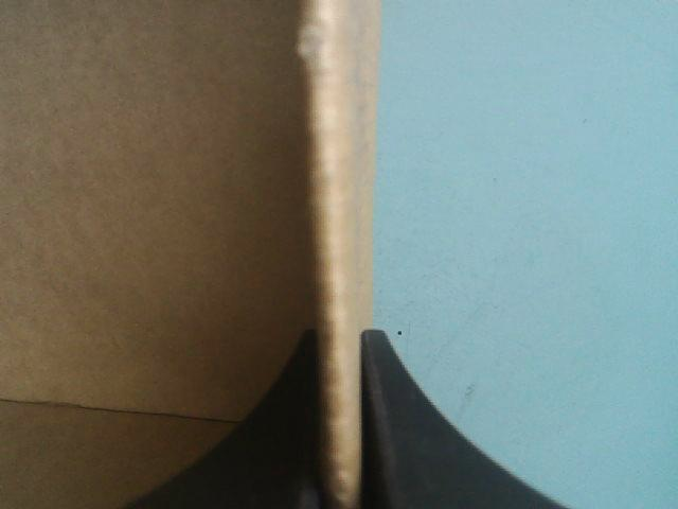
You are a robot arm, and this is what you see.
How far is the point at (403,27) from me, looking through this camera (cm)? Tell me briefly.
Roughly 39 cm from the viewpoint.

How far is the point at (668,182) from me, looking through this camera (cm)? Answer in a sentence.
I'd estimate 41 cm.

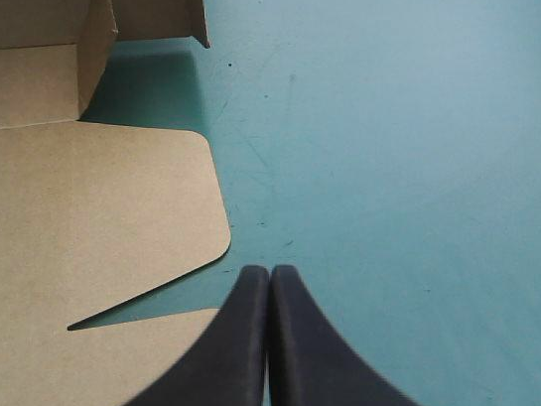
How far is the point at (464,96) from me, looking through this camera (cm)? Tell me briefly.
Roughly 44 cm from the viewpoint.

How far is the point at (428,266) from me, looking through this camera (cm)? Answer in a sentence.
I'd estimate 32 cm.

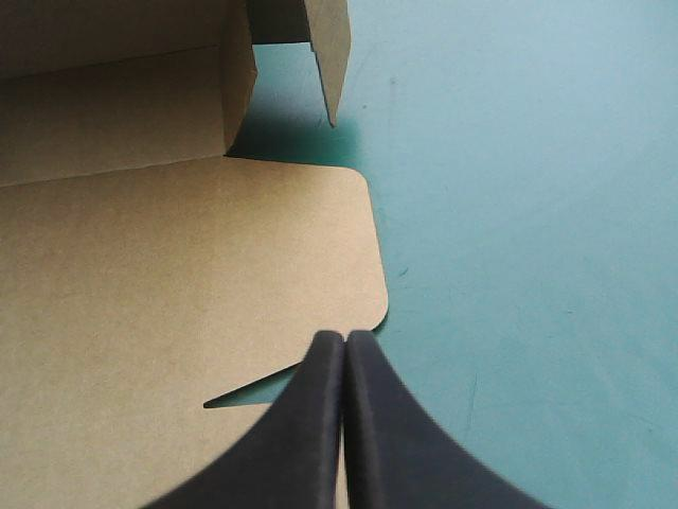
How far is the point at (233,83) from me, looking through this camera (cm)? Tell me briefly.
Roughly 38 cm from the viewpoint.

How far is the point at (84,336) from me, looking through this camera (cm)? Answer in a sentence.
I'd estimate 29 cm.

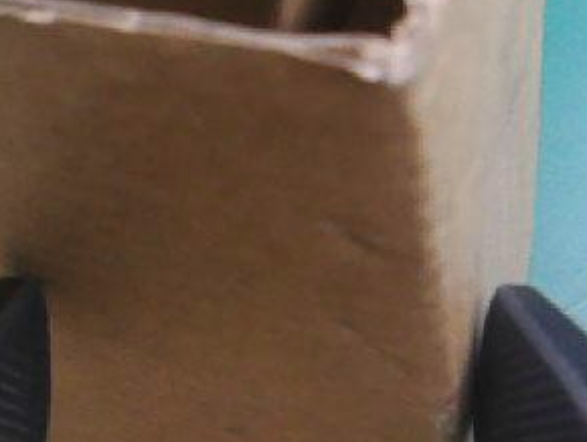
How far is the point at (486,432) from me, looking through this camera (cm)? Tell me briefly.
Roughly 12 cm from the viewpoint.

How far is the point at (474,365) from me, looking through this camera (cm)? Answer in a sentence.
I'd estimate 12 cm.

